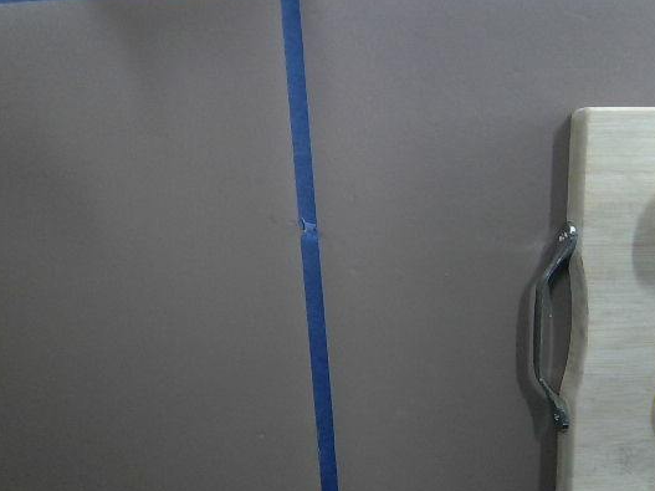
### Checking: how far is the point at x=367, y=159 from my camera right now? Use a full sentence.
The point at x=367, y=159 appears at a camera distance of 31.6 centimeters.

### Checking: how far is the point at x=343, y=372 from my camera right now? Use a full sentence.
The point at x=343, y=372 appears at a camera distance of 33.2 centimeters.

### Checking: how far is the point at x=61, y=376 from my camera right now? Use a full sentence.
The point at x=61, y=376 appears at a camera distance of 32.3 centimeters.

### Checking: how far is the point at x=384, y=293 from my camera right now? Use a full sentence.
The point at x=384, y=293 appears at a camera distance of 32.7 centimeters.

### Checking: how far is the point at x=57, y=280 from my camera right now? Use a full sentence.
The point at x=57, y=280 appears at a camera distance of 31.6 centimeters.

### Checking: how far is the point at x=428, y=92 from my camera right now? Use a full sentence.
The point at x=428, y=92 appears at a camera distance of 31.3 centimeters.

